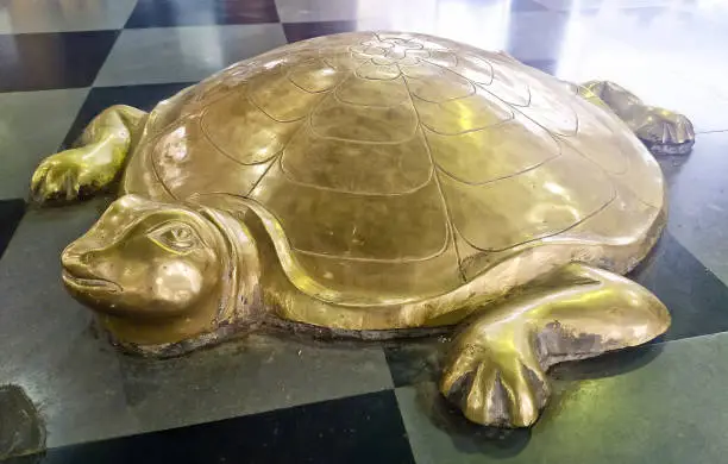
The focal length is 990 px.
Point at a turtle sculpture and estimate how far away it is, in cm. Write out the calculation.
Position in the image: (375, 213)
Edge pixels: (32, 189), (660, 223)
Apparent size = √((660 − 32)² + (223 − 189)²) = 629 px
True size ≈ 88.0 cm
Distance = focal length × true size ÷ apparent size = 990 × 88.0 ÷ 629 = 138.5 cm
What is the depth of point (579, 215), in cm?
140.4
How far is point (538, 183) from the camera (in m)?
1.406
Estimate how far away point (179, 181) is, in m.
1.453
